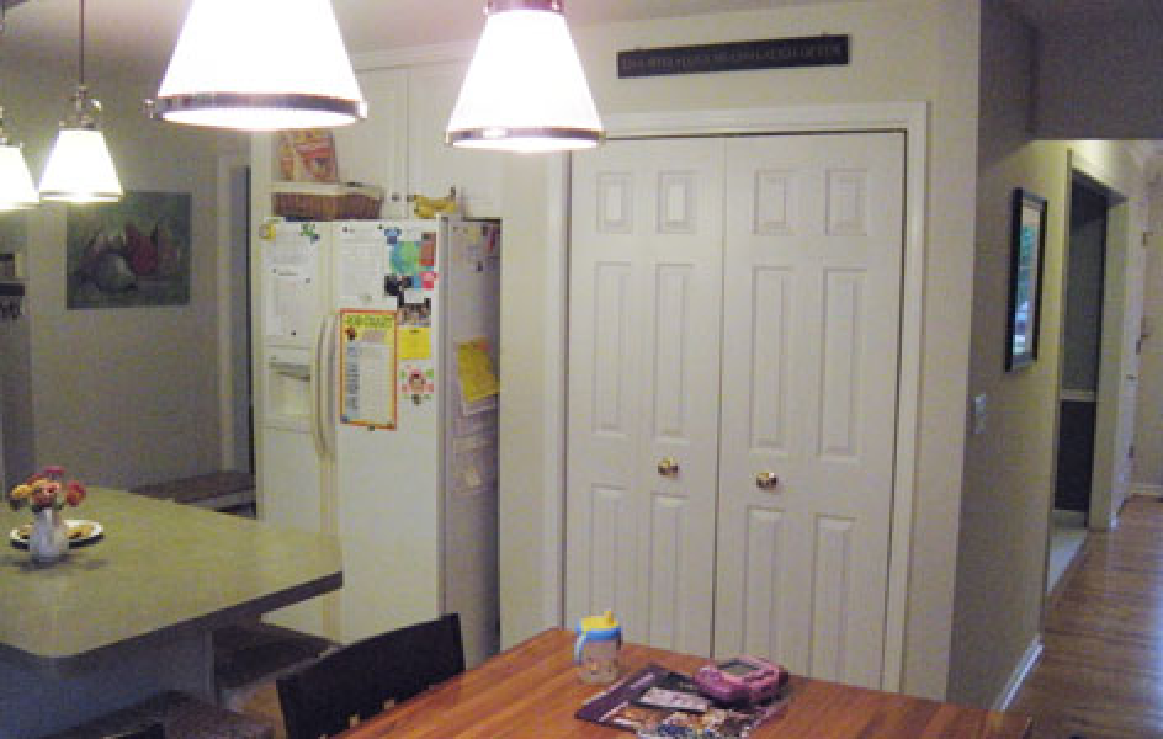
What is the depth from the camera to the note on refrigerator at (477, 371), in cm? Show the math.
Opposite edges: (471, 339), (482, 401)
Actual span across the line of sight ≈ 22.9 cm
Span in pixels = sqrt((482 - 471)^2 + (401 - 339)^2) = 63 px
Focal length ≈ 1100 px
Depth = focal length * actual span / span in pixels = 1100 * 22.9 / 63 = 399.8 cm
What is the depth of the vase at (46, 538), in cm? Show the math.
Opposite edges: (48, 507), (48, 562)
Actual span across the line of sight ≈ 13.9 cm
Span in pixels = 562 - 507 = 55 px
Depth = focal length * actual span / span in pixels = 1100 * 13.9 / 55 = 278.0 cm
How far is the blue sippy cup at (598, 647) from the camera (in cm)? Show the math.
Opposite edges: (598, 614), (598, 684)
Actual span across the line of sight ≈ 13.1 cm
Span in pixels = 684 - 614 = 70 px
Depth = focal length * actual span / span in pixels = 1100 * 13.1 / 70 = 205.9 cm
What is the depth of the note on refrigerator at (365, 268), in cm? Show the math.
Opposite edges: (361, 240), (361, 307)
Actual span across the line of sight ≈ 24.7 cm
Span in pixels = 307 - 240 = 67 px
Depth = focal length * actual span / span in pixels = 1100 * 24.7 / 67 = 405.5 cm
